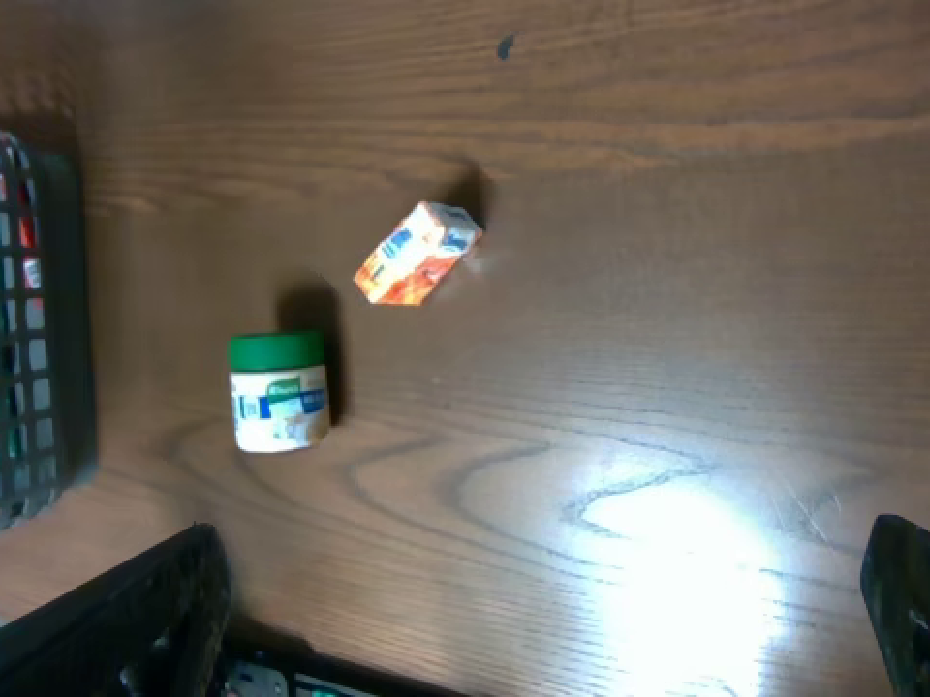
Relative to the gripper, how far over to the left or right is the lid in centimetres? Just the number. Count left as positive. 19.7
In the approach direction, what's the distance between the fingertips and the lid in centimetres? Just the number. 32.8
